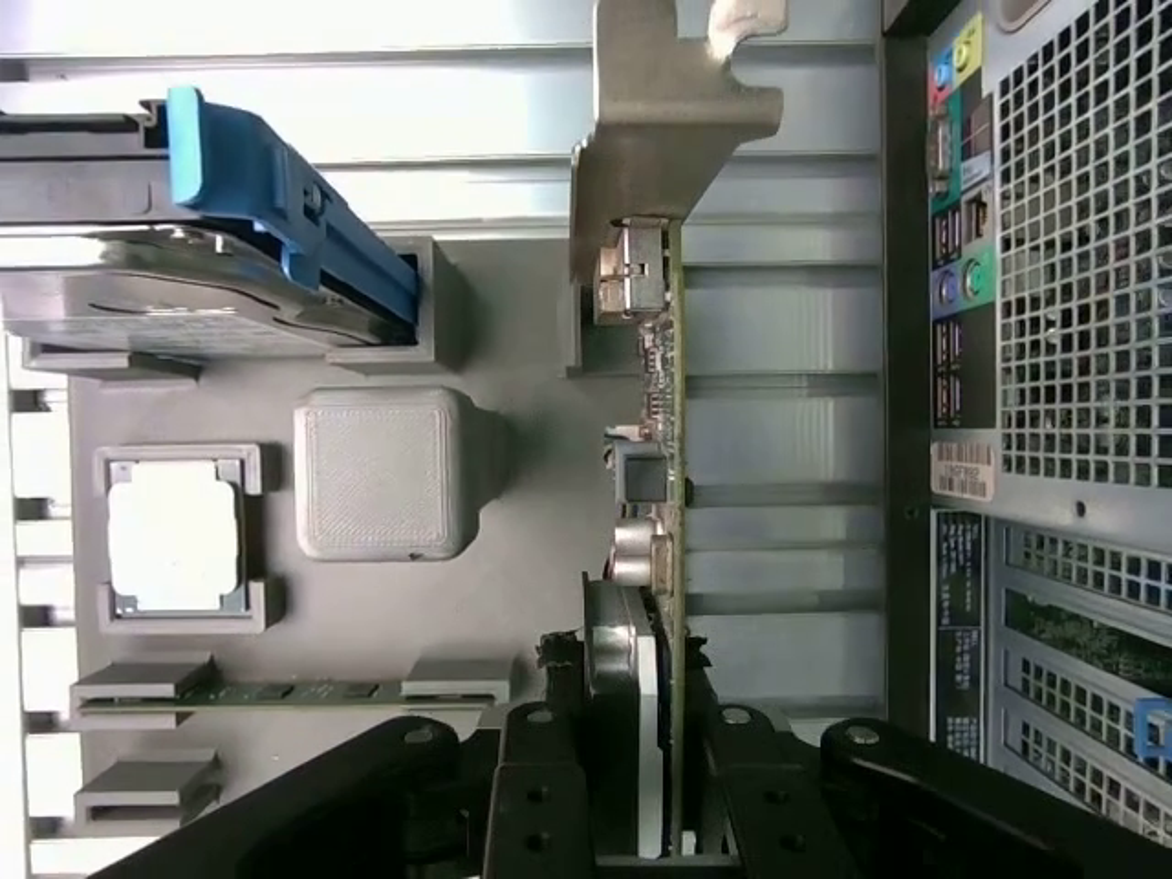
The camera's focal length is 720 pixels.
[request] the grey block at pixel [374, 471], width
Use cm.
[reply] 2.9
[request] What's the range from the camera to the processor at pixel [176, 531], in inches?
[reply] 9.5
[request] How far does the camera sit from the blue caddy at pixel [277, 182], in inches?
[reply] 4.4
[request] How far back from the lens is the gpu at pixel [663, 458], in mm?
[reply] 133
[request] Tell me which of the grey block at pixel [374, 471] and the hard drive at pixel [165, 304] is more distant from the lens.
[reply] hard drive
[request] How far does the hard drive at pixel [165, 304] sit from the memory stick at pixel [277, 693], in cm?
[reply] 14.9
